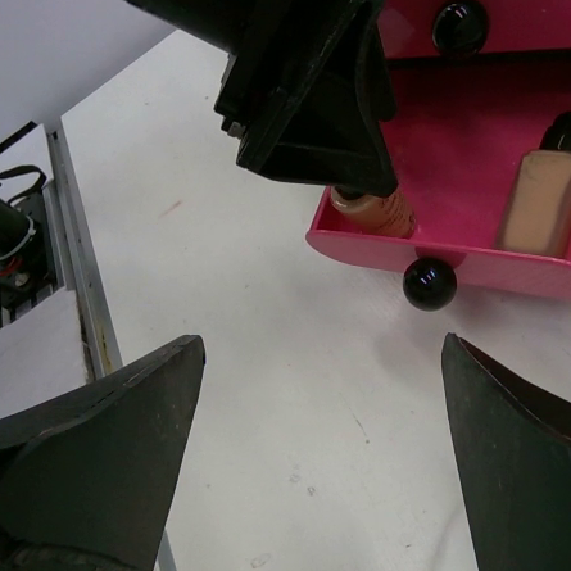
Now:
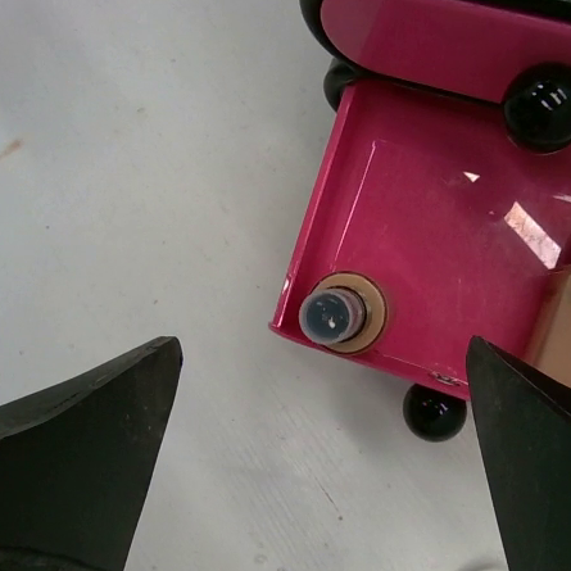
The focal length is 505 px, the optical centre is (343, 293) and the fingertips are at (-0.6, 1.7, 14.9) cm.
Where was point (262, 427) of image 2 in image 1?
[310, 369]
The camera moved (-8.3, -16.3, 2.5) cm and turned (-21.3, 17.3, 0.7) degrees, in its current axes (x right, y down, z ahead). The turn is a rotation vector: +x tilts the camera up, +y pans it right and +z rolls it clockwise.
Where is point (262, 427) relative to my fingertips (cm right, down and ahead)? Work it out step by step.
In image 1: (310, 369)
Lens distortion: small
Without the rotation = (310, 369) rotated by (21.3, -17.3, -0.7) degrees = (145, 177)
Disparity in y = 177 - 427 = -250 px
Pixels from centre = 177 - 293 = -116 px
Depth = (focal length · move down - pixels from centre · move ahead) / disparity = (505 · (-16.3) - (-116) · 2.5) / (-250) = (-8231.5 - (-290)) / (-250) = -7941.5 / (-250) = 31.8 cm
Right of the camera = (x - centre x) · depth / focal length = (262 - 343) · 31.8 / 505 = -5.1 cm
Down from the camera = (y - centre y) · depth / focal length = (427 - 293) · 31.8 / 505 = 8.4 cm
From the fingertips = (right, down, depth) - fingertips = (-5.1, 8.4, 31.8) - (-0.6, 1.7, 14.9) = (-4.5, 6.7, 16.9) cm
Would the fingertips close on that exact spot? no
